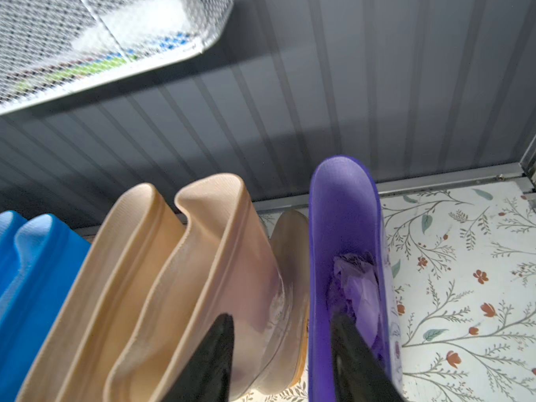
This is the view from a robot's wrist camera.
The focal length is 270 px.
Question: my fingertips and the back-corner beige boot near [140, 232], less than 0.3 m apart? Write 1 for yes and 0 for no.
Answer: 1

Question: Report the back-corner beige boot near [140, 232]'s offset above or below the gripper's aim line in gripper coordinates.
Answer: 0.044 m down

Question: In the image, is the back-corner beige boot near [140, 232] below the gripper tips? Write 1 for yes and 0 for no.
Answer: 0

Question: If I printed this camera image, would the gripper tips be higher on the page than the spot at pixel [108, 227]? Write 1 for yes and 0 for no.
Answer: 0

